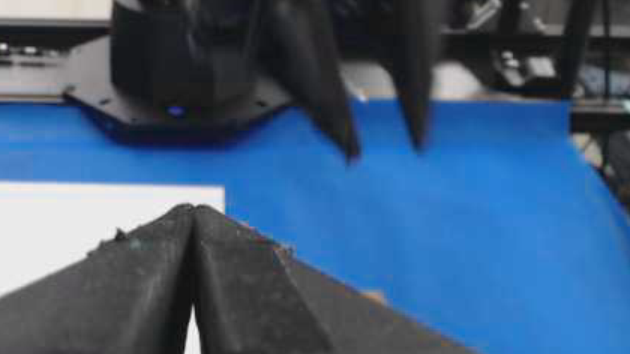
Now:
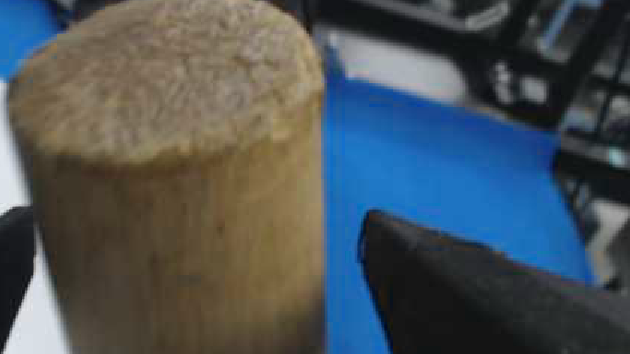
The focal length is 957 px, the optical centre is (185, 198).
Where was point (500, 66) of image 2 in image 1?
[506, 54]
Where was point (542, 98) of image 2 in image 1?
[550, 72]
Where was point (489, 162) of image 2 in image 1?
[510, 142]
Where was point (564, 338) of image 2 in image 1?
on the gripper
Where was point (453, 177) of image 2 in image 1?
[478, 164]
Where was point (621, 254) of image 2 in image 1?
out of view
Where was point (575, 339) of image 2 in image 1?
on the gripper
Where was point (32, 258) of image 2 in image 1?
moved
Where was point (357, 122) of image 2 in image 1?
[378, 138]
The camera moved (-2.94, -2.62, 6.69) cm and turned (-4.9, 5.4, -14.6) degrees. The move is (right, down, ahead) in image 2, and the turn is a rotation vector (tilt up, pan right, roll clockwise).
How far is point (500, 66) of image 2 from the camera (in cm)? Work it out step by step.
Match in image 1: (506, 54)
Lens distortion: small
Corrected for the turn = (506, 54) rotated by (4.9, -5.4, 14.6) degrees = (448, 49)
Parallax in x = 448 - 500 = -52 px
Pixels from centre = 448 - 185 = 263 px
Depth = (focal length × move right - pixels from centre × move ahead) / parallax = (957 × (-2.94) - 263 × 6.69) / (-52) = (-2813.58 - 1759.47) / (-52) = -4573.05 / (-52) = 87.9 cm
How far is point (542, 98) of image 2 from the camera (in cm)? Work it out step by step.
Match in image 1: (550, 72)
Lens distortion: small
Corrected for the turn = (550, 72) rotated by (4.9, -5.4, 14.6) degrees = (484, 77)
Parallax in x = 484 - 542 = -58 px
Pixels from centre = 484 - 185 = 299 px
Depth = (focal length × move right - pixels from centre × move ahead) / parallax = (957 × (-2.94) - 299 × 6.69) / (-58) = (-2813.58 - 2000.31) / (-58) = -4813.89 / (-58) = 83.0 cm
